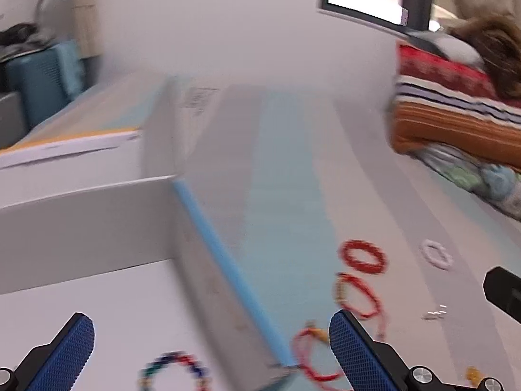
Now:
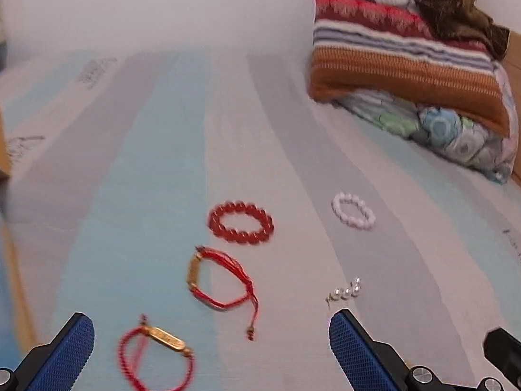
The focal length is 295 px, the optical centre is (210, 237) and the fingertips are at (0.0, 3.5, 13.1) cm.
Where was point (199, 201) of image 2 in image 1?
[329, 236]
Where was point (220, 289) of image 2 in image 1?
[359, 304]
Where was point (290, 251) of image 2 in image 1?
[399, 281]
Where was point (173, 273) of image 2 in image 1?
[323, 290]
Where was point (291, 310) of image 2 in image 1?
[403, 323]
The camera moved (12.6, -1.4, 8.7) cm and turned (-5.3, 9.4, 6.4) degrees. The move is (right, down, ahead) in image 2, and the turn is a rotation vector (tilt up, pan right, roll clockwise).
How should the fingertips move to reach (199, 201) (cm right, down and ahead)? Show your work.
In image 1: (329, 236)
Lens distortion: too large to triangulate
Estimated depth: about 37.4 cm
Right of the camera = (x - centre x) * depth / focal length = (199 - 210) * 37.4 / 295 = -1.4 cm
Down from the camera = (y - centre y) * depth / focal length = (201 - 237) * 37.4 / 295 = -4.6 cm
Offset = (right, down, depth) - fingertips = (-1.4, -4.6, 37.4) - (0.0, 3.5, 13.1) = (-1.4, -8.1, 24.3) cm
Would closing now pinch that exact spot? no
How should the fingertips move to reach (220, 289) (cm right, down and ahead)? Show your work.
In image 1: (359, 304)
Lens distortion: too large to triangulate
Estimated depth: about 27.5 cm
Right of the camera = (x - centre x) * depth / focal length = (220 - 210) * 27.5 / 295 = 0.9 cm
Down from the camera = (y - centre y) * depth / focal length = (289 - 237) * 27.5 / 295 = 4.8 cm
Offset = (right, down, depth) - fingertips = (0.9, 4.8, 27.5) - (0.0, 3.5, 13.1) = (0.9, 1.3, 14.4) cm
Would closing now pinch that exact spot? no
